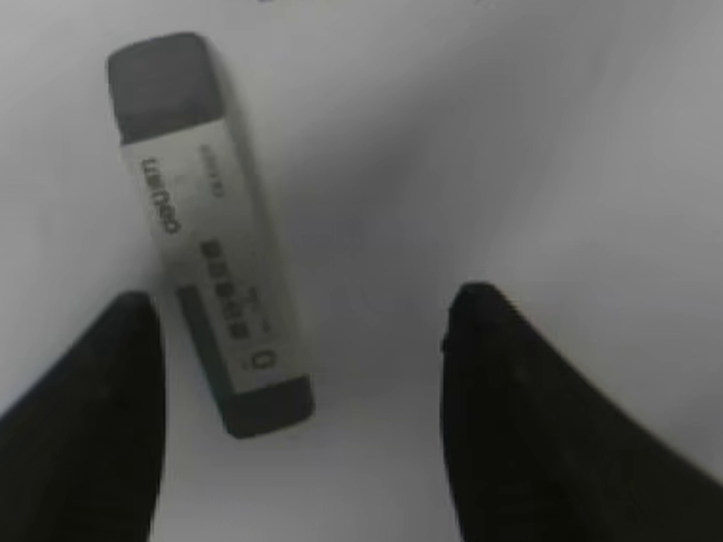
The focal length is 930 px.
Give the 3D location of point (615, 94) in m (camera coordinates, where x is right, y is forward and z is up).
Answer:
(0.040, 0.149, 0.028)

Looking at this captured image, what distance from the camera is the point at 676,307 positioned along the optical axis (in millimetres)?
166

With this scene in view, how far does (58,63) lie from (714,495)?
0.10 m

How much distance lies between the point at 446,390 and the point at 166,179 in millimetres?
54

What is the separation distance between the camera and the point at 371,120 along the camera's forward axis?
5.74 inches

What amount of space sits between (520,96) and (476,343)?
0.06 m

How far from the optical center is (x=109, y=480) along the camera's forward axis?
0.307 ft

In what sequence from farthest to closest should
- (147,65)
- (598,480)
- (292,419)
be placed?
(292,419) → (147,65) → (598,480)

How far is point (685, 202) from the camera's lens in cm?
15.8

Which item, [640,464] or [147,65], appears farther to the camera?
[147,65]

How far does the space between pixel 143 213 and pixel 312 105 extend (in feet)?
0.10

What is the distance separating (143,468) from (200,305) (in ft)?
0.15

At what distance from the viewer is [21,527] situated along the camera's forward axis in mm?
72

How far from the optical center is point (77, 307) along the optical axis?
152 millimetres

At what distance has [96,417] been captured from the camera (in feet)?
0.29

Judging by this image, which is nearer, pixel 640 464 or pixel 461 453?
pixel 640 464

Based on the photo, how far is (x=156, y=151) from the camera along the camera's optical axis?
13.9cm

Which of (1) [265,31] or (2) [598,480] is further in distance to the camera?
(1) [265,31]

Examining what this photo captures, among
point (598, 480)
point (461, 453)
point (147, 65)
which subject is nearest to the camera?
point (598, 480)

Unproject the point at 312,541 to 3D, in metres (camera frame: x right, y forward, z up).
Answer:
(-0.009, 0.178, -0.049)

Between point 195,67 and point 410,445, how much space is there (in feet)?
0.26

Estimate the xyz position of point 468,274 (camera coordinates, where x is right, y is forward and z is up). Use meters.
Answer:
(0.018, 0.159, -0.001)

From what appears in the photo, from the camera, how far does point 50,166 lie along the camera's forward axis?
0.14 m
